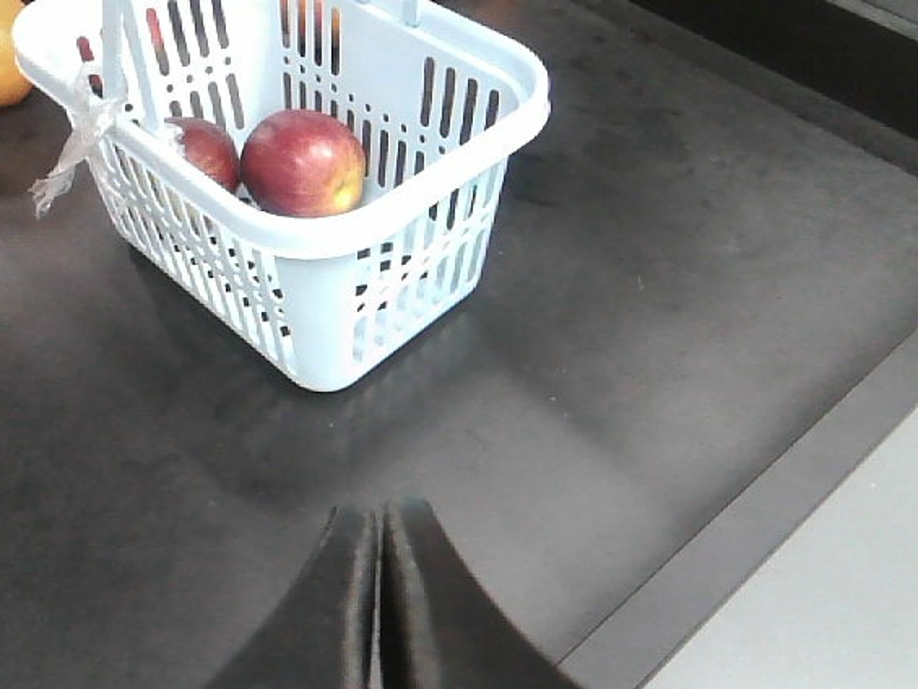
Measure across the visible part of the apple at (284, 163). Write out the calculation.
Real span ≈ 8.0 cm
Edges: (241, 163), (364, 163)
Apparent span = 364 - 241 = 123 px
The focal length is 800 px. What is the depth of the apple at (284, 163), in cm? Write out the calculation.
Depth = focal length * real span / apparent span = 800 * 8.0 / 123 = 52.0 cm
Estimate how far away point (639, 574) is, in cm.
39.8
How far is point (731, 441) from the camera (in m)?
0.448
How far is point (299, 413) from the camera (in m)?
0.457
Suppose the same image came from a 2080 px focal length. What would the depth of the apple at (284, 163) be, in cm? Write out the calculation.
Depth = focal length * real span / apparent span = 2080 * 8.0 / 123 = 135.3 cm
